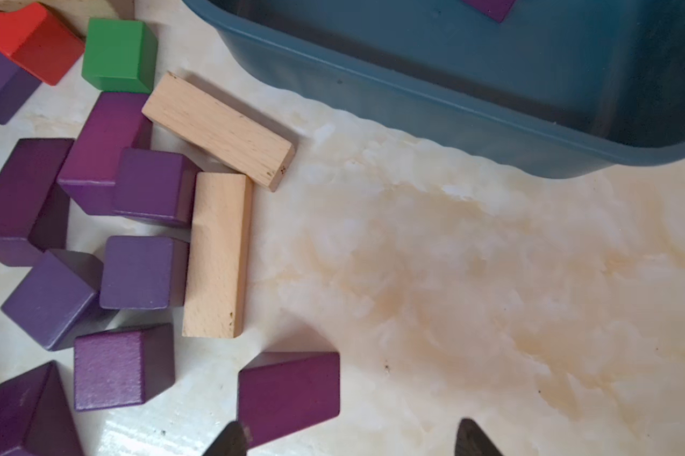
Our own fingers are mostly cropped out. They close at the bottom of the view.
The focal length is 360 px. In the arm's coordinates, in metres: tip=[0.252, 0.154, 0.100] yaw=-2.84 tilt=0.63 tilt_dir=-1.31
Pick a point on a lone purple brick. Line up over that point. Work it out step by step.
Lone purple brick: pixel (289, 397)
Going straight down, the gripper lands at: (343, 376)
Gap right in the picture ≈ -0.024 m
Gap up in the picture ≈ -0.004 m
Picture right, in the arm's axes = (cos(yaw), sin(yaw)) = (cos(-2.84), sin(-2.84)) = (-0.955, -0.297)
Picture up, in the arm's axes = (-sin(yaw), cos(yaw)) = (0.297, -0.955)
Move = gap right * picture right + gap up * picture up = -0.024 * (-0.955, -0.297) + (-0.004) * (0.297, -0.955) = (0.022, 0.011) m
New position = tip + move = (0.252, 0.154) + (0.022, 0.011) = (0.274, 0.165) m
Length of the move = sqrt(0.022^2 + 0.011^2) = 0.025 m
Lined up already (within 0.02 m)? 0.025 >= 0.02, so no
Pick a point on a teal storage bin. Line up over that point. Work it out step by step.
Teal storage bin: pixel (386, 88)
Going straight down, the gripper lands at: (343, 376)
Gap right in the picture ≈ 0.014 m
Gap up in the picture ≈ 0.109 m
Picture right, in the arm's axes = (cos(yaw), sin(yaw)) = (cos(-2.84), sin(-2.84)) = (-0.955, -0.297)
Picture up, in the arm's axes = (-sin(yaw), cos(yaw)) = (0.297, -0.955)
Move = gap right * picture right + gap up * picture up = 0.014 * (-0.955, -0.297) + 0.109 * (0.297, -0.955) = (0.019, -0.108) m
New position = tip + move = (0.252, 0.154) + (0.019, -0.108) = (0.271, 0.046) m
Length of the move = sqrt(0.019^2 + (-0.108)^2) = 0.110 m
Lined up already (within 0.02 m)? 0.110 >= 0.02, so no
